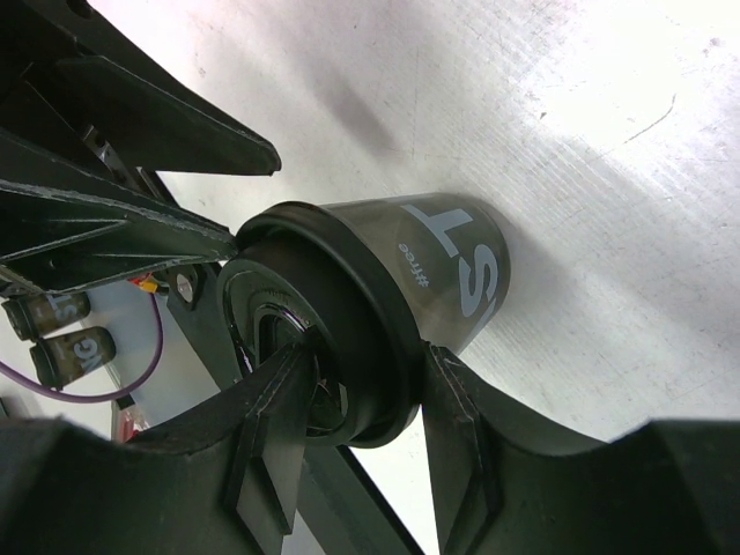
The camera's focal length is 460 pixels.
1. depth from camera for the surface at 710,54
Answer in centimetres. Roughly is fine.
14
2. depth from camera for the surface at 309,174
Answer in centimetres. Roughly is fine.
28
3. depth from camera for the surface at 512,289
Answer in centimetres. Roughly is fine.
21
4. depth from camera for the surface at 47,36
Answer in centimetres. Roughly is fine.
15
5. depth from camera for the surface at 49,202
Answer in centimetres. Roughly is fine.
14
